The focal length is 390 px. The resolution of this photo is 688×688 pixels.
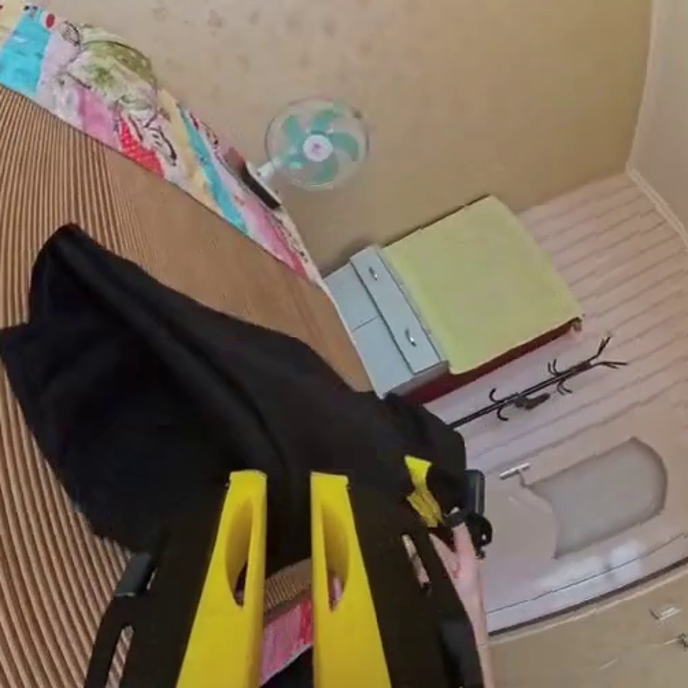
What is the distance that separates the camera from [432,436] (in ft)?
3.243

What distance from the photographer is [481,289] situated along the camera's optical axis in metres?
2.470

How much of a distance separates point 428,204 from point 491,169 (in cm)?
48.6

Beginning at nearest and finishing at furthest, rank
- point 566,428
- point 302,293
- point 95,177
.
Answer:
point 95,177 → point 302,293 → point 566,428

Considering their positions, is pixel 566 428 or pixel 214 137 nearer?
pixel 214 137

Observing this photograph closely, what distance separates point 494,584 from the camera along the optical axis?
225.9 cm

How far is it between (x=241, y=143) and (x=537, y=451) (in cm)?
246.3

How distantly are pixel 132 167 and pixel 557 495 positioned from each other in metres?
2.806

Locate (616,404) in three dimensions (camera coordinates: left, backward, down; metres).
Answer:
(-1.863, -2.324, 0.261)

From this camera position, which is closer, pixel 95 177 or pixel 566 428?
pixel 95 177

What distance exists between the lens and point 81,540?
22.4 centimetres

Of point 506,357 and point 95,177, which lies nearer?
point 95,177

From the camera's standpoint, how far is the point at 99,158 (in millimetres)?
627

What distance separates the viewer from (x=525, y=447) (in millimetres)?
2442

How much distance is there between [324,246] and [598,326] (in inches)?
75.83

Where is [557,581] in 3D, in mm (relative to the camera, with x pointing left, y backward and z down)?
(-1565, -2137, 1493)

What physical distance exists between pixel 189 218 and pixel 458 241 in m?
2.127

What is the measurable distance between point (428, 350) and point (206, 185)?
1602 mm

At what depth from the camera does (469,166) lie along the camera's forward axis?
7.766 ft

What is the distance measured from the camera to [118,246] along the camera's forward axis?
1.723 ft

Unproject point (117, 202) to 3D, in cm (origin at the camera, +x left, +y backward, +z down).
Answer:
(36.5, -59.4, -27.0)

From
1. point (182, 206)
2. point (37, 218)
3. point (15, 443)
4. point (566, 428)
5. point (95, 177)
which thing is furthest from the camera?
point (566, 428)

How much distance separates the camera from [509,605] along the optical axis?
218.1 cm
